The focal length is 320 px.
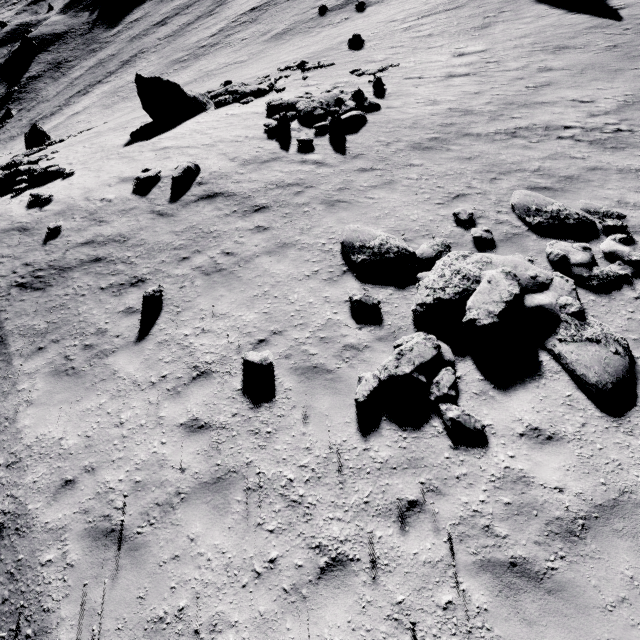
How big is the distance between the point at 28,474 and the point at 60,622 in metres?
2.65

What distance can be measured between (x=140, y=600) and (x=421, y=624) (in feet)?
12.7

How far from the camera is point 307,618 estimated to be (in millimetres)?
4023

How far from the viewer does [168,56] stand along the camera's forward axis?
51.4m

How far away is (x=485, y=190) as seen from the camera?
938 centimetres

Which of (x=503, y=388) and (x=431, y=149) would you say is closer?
(x=503, y=388)

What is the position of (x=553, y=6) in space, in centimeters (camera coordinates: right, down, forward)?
(1335, -1793, 1830)

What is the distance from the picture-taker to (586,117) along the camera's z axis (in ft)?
36.7

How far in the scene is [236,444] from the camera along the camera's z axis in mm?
5707

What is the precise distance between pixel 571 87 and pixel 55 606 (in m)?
20.7

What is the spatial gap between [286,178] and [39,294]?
8.35 m

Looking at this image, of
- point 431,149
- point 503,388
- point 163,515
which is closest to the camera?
point 163,515

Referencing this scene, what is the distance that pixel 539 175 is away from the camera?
9547 millimetres

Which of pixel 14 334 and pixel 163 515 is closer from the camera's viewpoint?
pixel 163 515

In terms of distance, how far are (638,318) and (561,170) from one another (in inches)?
218

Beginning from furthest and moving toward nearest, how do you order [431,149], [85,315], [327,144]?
1. [327,144]
2. [431,149]
3. [85,315]

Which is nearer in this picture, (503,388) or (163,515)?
(163,515)

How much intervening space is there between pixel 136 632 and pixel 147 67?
71.5 meters

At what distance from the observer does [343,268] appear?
8.02 meters

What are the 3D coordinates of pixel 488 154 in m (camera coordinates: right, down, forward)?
(5.57, -5.47, 10.57)

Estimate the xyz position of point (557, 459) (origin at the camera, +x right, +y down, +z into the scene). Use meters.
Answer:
(3.66, 2.15, 4.94)

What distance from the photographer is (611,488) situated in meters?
4.64

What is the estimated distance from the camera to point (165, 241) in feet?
32.2
